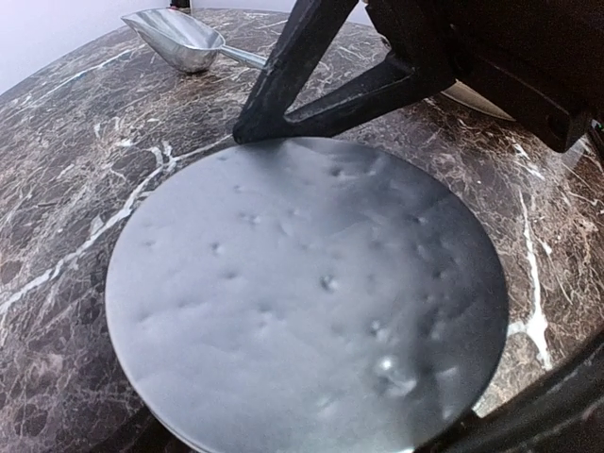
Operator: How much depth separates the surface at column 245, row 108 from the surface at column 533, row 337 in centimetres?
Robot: 3.2 cm.
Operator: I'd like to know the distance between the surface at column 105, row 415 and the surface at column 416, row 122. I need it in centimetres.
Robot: 25.6 cm.
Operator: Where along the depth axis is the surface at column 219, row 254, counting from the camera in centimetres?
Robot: 6.2 cm.
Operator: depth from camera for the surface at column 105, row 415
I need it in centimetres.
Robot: 9.2 cm.
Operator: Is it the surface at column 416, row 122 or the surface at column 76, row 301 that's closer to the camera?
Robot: The surface at column 76, row 301.
